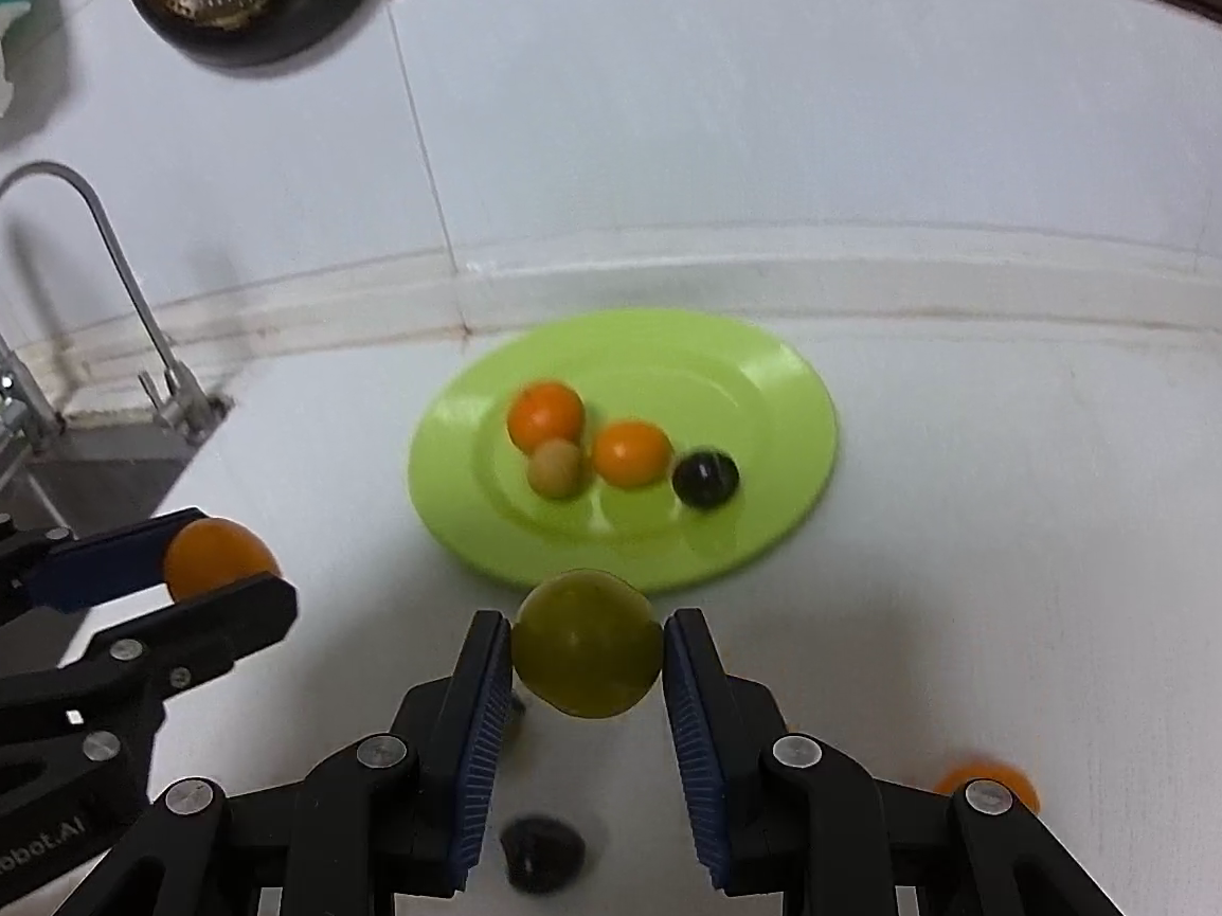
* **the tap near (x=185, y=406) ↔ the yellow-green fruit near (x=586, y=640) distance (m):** 0.461
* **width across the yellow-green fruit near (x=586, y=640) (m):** 0.028
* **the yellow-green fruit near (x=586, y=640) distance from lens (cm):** 11.1
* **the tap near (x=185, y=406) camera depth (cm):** 44.1
